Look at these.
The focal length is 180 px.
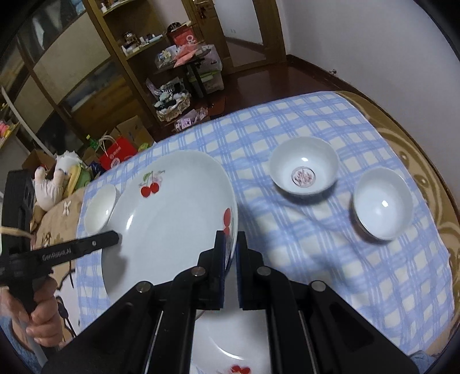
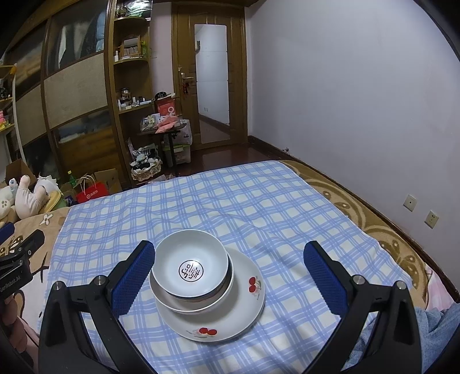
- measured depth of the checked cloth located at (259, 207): 0.468 m
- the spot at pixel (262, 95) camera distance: 1.840 m
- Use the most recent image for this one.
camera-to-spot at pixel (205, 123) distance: 2.116 m
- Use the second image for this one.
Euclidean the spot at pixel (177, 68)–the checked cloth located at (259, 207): 1.894 m
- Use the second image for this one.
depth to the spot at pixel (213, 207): 0.487 m
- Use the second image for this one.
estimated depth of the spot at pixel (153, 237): 0.394 m
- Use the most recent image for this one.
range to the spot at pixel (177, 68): 1.559 m
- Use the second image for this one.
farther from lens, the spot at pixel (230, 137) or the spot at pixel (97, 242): The spot at pixel (230, 137)
